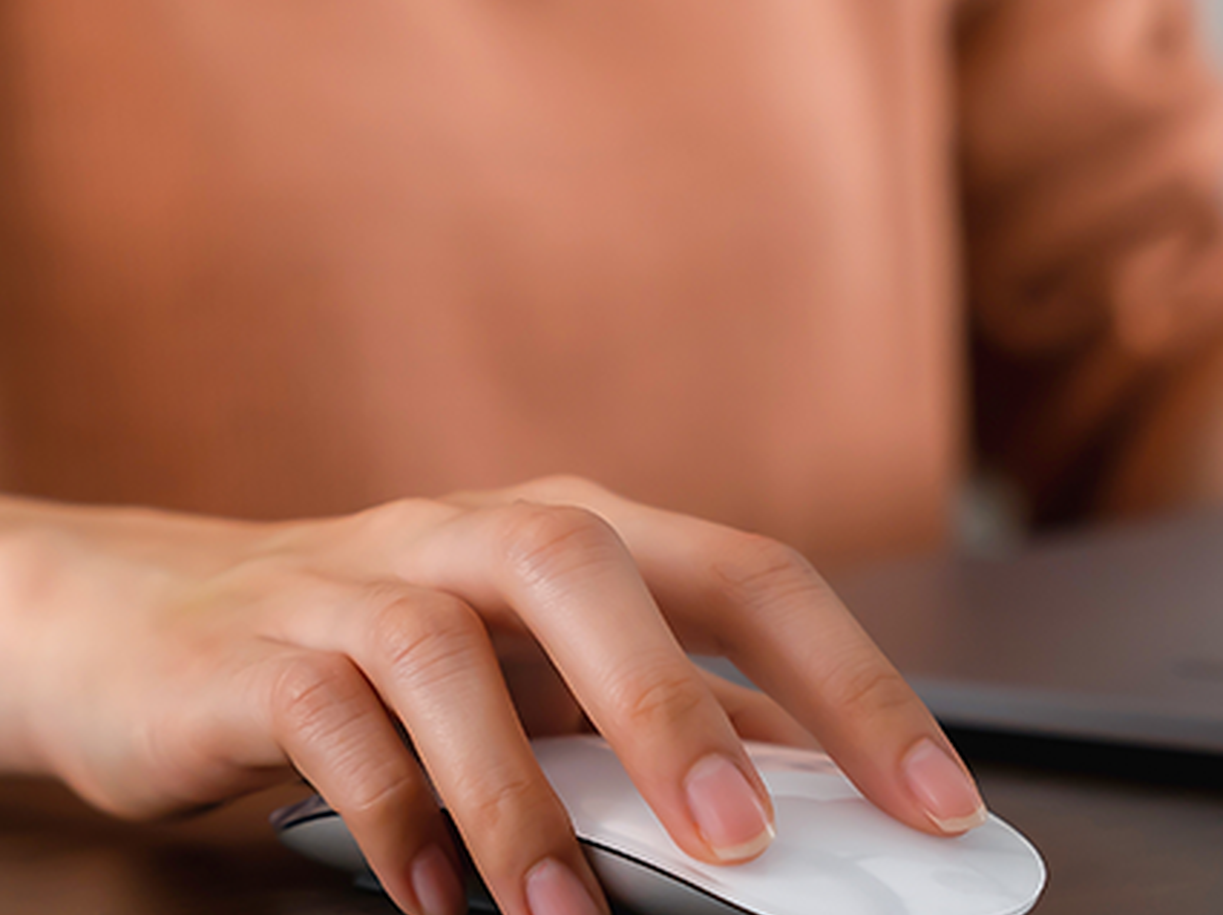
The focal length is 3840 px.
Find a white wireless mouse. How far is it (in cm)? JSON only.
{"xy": [772, 890], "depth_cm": 50.4}
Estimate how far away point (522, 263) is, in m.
1.002
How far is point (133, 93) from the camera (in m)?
0.925
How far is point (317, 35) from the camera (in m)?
0.957
